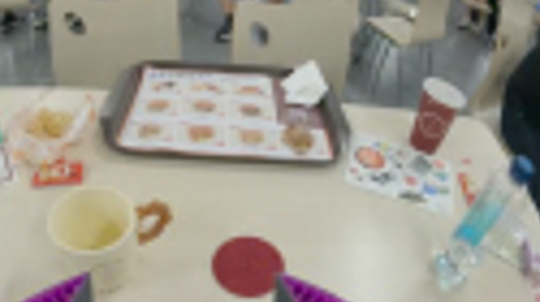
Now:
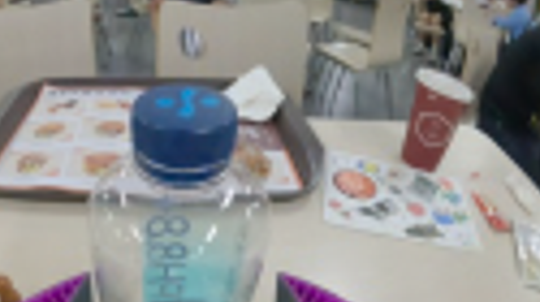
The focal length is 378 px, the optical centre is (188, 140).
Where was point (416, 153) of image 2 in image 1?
[420, 139]
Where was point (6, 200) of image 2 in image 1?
[134, 158]
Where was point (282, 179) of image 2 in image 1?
[320, 150]
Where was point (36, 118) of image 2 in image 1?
[145, 95]
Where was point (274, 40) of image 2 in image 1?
[324, 33]
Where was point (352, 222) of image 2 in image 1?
[363, 184]
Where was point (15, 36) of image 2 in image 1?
[112, 20]
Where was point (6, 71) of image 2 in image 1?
[104, 48]
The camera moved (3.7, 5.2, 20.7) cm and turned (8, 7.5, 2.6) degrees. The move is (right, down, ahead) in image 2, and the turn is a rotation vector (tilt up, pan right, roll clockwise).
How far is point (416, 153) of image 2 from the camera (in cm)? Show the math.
Same point in image 1: (420, 139)
Lens distortion: too large to triangulate
Depth by eye ~ 44.7 cm
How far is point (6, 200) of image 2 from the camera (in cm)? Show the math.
Same point in image 1: (134, 158)
Lens distortion: too large to triangulate
Depth by eye ~ 36.8 cm
